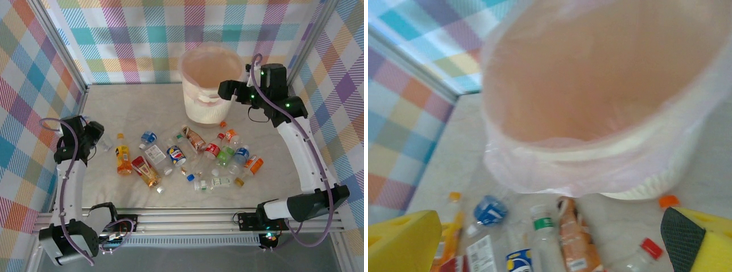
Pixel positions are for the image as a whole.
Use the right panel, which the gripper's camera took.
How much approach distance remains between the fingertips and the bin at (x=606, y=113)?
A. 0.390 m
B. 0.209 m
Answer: A
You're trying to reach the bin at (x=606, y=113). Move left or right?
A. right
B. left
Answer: A
